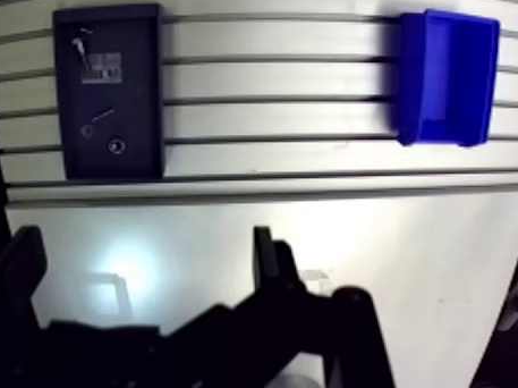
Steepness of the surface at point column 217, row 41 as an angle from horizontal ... 0°
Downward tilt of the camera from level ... 68°
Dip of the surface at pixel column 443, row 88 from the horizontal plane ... 1°
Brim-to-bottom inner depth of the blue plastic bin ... 2.9 inches
